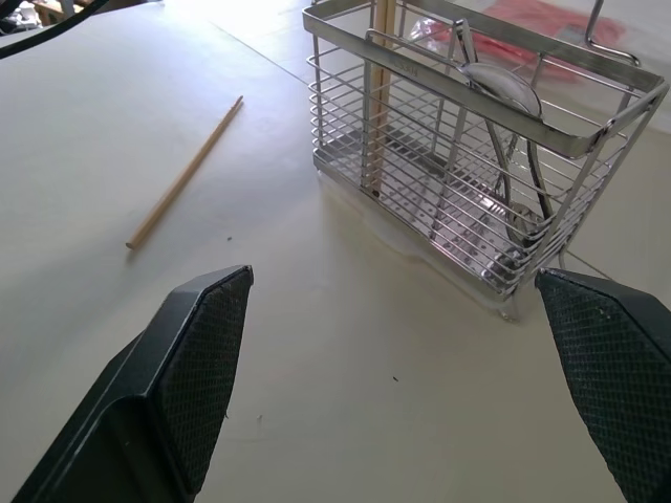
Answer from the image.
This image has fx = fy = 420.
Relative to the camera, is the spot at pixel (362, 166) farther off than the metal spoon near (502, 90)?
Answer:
yes
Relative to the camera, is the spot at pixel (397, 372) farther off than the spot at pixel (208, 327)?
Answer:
yes
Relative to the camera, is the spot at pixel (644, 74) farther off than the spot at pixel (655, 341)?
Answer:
yes
